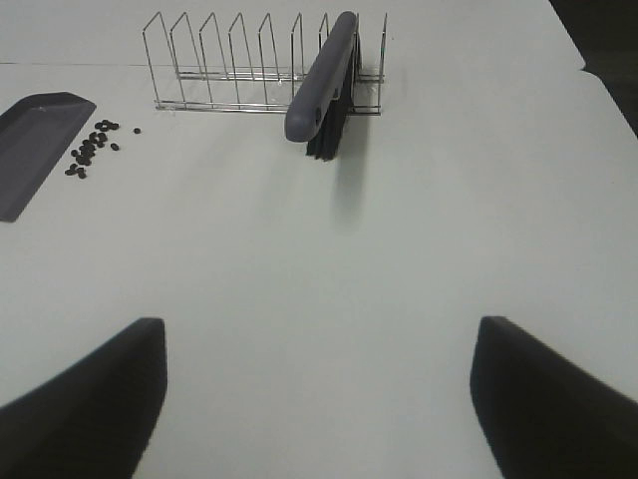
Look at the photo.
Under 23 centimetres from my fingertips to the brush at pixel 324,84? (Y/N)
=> N
